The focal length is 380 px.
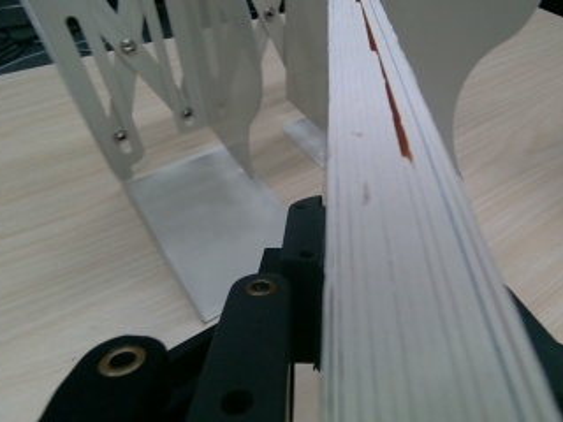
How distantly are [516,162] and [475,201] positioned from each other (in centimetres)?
6.6

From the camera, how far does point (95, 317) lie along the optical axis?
22.4 centimetres

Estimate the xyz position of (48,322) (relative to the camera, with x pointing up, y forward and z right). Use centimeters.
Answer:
(-6.2, 22.4, -12.9)

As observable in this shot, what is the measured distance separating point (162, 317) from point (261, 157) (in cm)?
14.7

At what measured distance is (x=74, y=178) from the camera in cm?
30.3

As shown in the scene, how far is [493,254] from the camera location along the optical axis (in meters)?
0.239

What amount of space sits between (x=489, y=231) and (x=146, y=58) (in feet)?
0.840

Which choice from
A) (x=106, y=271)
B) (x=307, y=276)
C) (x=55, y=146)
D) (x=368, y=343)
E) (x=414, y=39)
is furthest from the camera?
(x=55, y=146)

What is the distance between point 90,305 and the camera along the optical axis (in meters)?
0.229

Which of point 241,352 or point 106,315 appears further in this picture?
point 106,315

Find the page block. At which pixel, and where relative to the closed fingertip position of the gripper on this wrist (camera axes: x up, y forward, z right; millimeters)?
[394, 229], offset (3, -40, 1)

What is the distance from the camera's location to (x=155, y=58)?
0.841 ft

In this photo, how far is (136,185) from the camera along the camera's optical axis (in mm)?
293

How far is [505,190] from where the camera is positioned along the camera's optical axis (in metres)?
0.277

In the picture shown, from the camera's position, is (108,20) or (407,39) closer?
(108,20)

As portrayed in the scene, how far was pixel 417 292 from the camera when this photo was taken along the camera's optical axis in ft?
0.203

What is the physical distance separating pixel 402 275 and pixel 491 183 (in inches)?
10.34

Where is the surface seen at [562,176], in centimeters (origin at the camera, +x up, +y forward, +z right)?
(2.8, 28.6, 22.7)
